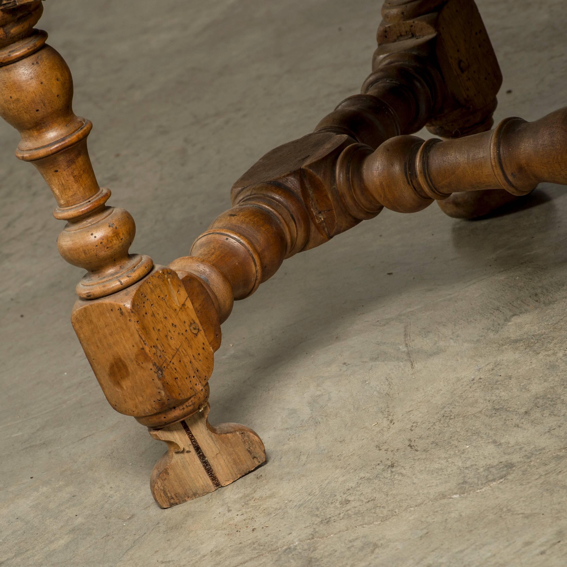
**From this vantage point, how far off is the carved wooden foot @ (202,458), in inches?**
Roughly 25.1 inches

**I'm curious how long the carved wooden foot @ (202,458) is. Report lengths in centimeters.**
Roughly 6.2 centimeters

